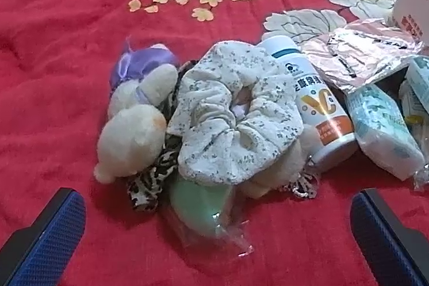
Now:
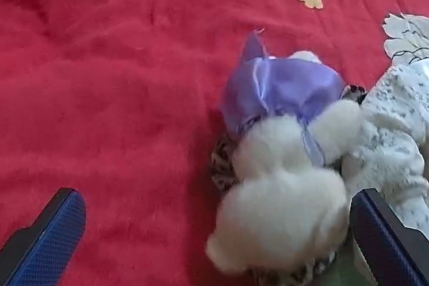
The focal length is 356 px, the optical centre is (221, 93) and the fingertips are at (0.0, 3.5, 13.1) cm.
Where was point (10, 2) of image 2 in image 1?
out of view
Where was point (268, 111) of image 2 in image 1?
[122, 80]
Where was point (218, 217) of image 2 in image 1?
[97, 148]
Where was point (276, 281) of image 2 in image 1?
[136, 190]
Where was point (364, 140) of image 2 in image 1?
[182, 88]
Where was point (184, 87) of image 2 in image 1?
[101, 86]
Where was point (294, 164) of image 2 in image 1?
[129, 105]
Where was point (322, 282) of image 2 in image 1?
[170, 192]
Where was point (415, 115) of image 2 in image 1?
[223, 68]
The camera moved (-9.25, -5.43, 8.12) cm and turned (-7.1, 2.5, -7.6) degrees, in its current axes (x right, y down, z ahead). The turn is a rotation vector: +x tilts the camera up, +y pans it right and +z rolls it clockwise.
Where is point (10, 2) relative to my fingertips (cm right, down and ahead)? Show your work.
Match in image 1: out of view, so can't triangulate
Depth by eye ≈ 23.2 cm
Right of the camera ≈ -16.2 cm
Down from the camera ≈ -7.0 cm
From the fingertips = (right, down, depth) - fingertips = (-16.2, -7.0, 23.2) - (0.0, 3.5, 13.1) = (-16.2, -10.5, 10.1) cm
Between the fingers? no
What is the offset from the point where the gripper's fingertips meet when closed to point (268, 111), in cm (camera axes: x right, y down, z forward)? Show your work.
Match in image 1: (122, 80)
Lens distortion: small
Corrected for the turn = (122, 80) rotated by (7.1, -2.5, 7.6) degrees = (109, 21)
Disparity in x = 109 - 268 = -159 px
Pixels from centre = 109 - 221 = -112 px
Depth = (focal length · move right - pixels from centre · move ahead) / disparity = (356 · (-9.25) - (-112) · 8.12) / (-159) = (-3293 - (-909.44)) / (-159) = -2383.56 / (-159) = 15.0 cm
Right of the camera = (x - centre x) · depth / focal length = (268 - 221) · 15.0 / 356 = 2.0 cm
Down from the camera = (y - centre y) · depth / focal length = (111 - 93) · 15.0 / 356 = 0.8 cm
From the fingertips = (right, down, depth) - fingertips = (2.0, 0.8, 15.0) - (0.0, 3.5, 13.1) = (2.0, -2.7, 1.9) cm
Between the fingers? no
